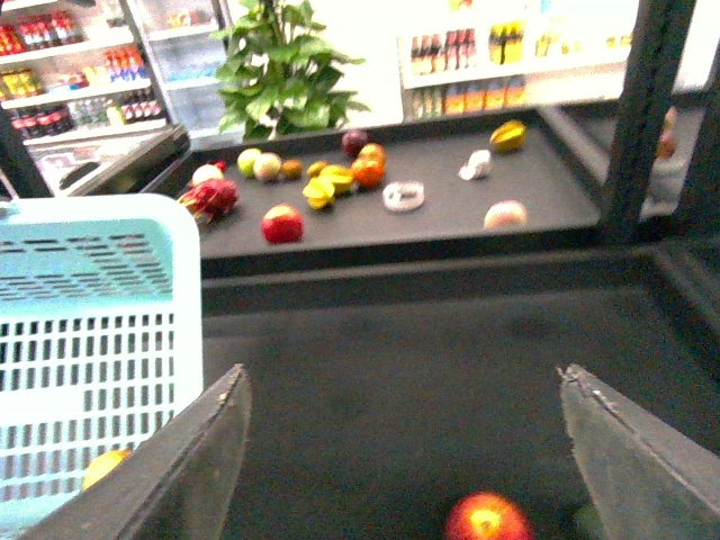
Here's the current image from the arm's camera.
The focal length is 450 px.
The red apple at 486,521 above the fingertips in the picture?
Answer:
No.
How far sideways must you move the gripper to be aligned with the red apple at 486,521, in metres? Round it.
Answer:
About 0.11 m right.
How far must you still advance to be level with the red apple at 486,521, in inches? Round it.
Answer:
7 in ahead.
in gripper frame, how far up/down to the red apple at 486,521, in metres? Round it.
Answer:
It's 0.34 m down in the gripper's frame.
